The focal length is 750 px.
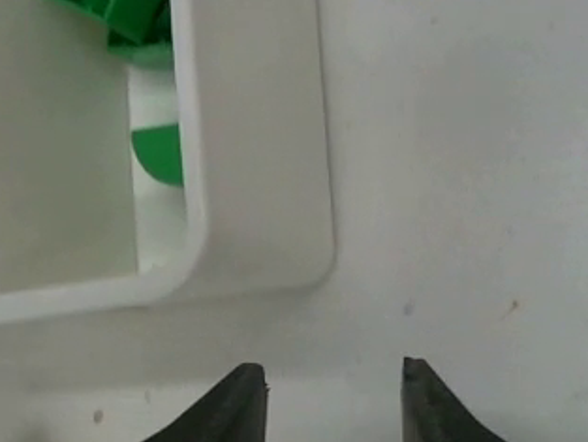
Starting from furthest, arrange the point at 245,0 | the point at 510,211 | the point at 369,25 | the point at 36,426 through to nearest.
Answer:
the point at 36,426
the point at 369,25
the point at 510,211
the point at 245,0

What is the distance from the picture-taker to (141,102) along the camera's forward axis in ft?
0.92

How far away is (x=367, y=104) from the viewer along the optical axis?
0.24 m

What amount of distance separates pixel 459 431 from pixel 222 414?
3.6 centimetres

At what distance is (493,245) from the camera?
0.21 meters

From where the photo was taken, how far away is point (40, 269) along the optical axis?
0.752 ft

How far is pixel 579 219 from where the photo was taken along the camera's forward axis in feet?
0.67

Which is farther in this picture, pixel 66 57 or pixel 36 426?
pixel 36 426

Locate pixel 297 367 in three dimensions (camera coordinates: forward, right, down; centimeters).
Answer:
(24.1, 0.1, 4.8)

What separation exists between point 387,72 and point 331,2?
0.109 feet

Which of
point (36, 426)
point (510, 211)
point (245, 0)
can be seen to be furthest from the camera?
point (36, 426)

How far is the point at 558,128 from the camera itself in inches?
8.29

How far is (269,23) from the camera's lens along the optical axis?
8.14 inches

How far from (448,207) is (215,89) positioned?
8.9 cm

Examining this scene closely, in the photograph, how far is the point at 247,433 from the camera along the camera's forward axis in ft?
0.40

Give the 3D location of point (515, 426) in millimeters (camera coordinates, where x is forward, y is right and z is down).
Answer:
(205, 64, 59)

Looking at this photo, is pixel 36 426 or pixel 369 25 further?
pixel 36 426

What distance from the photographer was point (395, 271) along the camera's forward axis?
22.9 cm

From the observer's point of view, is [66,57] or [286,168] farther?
[66,57]

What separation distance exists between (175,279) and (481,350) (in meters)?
0.10

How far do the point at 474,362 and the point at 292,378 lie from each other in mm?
61

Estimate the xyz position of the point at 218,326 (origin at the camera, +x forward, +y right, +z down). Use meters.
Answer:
(0.257, -0.025, 0.037)
